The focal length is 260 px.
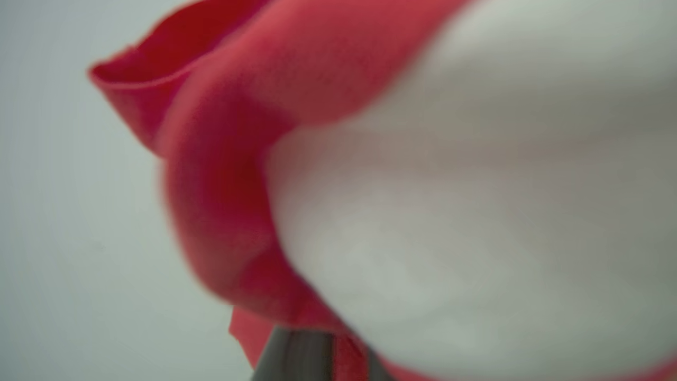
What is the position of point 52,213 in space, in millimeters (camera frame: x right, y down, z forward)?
(-272, 25, 238)

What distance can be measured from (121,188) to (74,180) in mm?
39

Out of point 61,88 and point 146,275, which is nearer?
point 61,88

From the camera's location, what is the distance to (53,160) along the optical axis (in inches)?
8.99

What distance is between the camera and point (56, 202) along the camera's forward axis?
0.237 m

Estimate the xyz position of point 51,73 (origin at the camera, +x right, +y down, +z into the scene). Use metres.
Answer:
(-0.247, -0.098, 0.213)

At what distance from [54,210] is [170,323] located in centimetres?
17.5

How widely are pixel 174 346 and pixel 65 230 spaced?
0.184 metres

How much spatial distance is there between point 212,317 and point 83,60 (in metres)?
0.300

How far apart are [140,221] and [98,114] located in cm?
11.2

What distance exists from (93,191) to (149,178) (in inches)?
1.95

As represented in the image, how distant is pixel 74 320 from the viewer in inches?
10.52

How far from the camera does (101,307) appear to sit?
0.277 meters

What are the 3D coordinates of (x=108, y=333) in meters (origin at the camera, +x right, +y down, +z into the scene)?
(-0.262, 0.166, 0.286)

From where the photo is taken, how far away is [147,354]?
1.022 ft

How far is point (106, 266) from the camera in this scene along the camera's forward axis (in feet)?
0.884

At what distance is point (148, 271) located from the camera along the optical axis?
0.291 m

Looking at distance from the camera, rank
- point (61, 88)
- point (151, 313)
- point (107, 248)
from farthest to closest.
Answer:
point (151, 313)
point (107, 248)
point (61, 88)

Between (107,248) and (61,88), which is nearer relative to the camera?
(61,88)

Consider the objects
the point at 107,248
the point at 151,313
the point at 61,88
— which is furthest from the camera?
the point at 151,313

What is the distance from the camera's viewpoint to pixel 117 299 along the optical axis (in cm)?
28.2

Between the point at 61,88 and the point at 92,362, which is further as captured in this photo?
the point at 92,362

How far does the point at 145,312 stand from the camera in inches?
11.80
